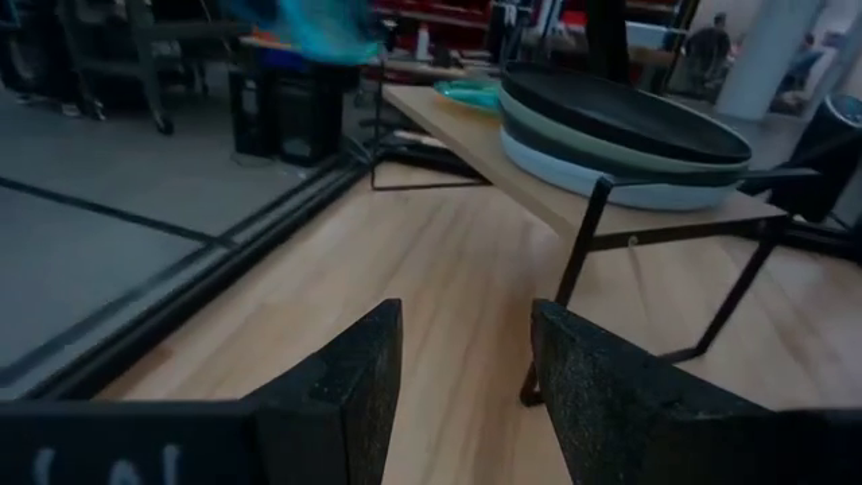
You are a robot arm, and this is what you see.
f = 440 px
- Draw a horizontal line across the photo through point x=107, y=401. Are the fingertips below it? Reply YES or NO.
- NO
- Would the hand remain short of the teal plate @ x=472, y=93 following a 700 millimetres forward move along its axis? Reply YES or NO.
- NO
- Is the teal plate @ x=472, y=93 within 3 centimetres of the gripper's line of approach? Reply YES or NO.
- NO
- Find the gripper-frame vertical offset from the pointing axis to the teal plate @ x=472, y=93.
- up 50 millimetres
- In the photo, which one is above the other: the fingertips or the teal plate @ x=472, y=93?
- the teal plate @ x=472, y=93
